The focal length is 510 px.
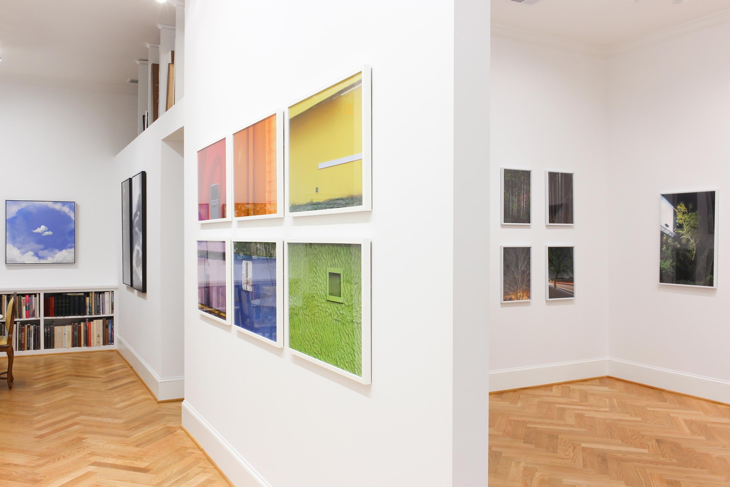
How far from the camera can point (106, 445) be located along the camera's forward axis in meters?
3.62

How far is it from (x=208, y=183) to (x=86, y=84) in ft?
16.6

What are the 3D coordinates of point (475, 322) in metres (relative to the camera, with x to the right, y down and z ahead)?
(0.33, 0.24, 1.55)

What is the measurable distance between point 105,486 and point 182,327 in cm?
186

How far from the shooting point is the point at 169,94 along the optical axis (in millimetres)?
4605

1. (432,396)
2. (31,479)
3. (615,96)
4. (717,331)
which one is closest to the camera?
(432,396)

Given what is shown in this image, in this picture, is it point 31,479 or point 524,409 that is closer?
point 31,479

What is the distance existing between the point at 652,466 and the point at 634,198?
278 centimetres

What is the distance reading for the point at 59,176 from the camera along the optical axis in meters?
7.08

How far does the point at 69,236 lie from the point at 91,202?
0.55 metres

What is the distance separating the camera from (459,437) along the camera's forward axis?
1.51 metres

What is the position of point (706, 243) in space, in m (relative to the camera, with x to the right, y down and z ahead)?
(3.03, 0.00, 4.54)

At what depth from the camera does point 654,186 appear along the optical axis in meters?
4.95

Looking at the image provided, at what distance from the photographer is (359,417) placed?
1925 mm

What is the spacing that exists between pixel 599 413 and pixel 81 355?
609 centimetres

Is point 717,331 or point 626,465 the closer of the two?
point 626,465

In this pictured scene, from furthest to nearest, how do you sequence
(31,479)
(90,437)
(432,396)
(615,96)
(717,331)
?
(615,96), (717,331), (90,437), (31,479), (432,396)

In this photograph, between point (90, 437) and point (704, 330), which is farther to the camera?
point (704, 330)

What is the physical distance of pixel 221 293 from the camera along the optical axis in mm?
3170

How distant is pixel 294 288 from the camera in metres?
2.32

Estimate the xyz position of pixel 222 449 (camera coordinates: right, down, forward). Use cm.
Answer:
(-89, 128, 318)

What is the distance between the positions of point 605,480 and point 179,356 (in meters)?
3.59

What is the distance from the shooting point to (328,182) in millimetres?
2070
